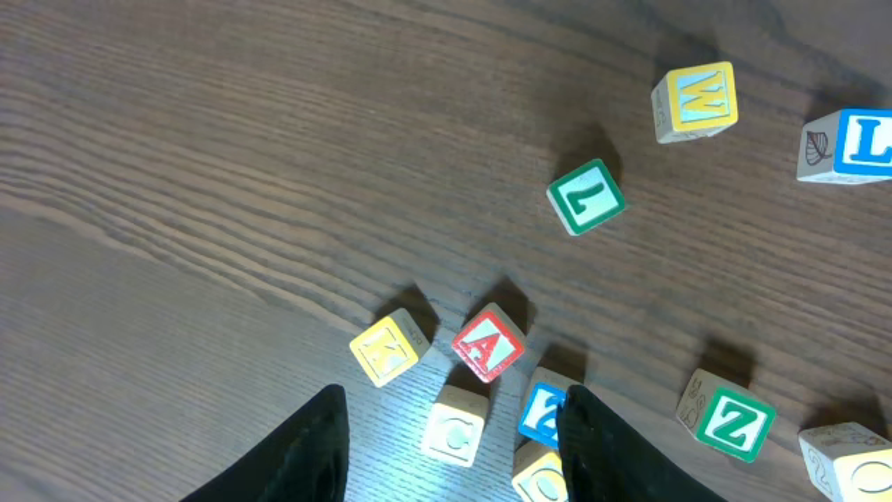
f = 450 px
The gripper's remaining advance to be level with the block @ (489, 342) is 12 centimeters.
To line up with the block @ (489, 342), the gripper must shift right.
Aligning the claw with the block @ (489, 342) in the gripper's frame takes 2 centimeters right and 8 centimeters down.
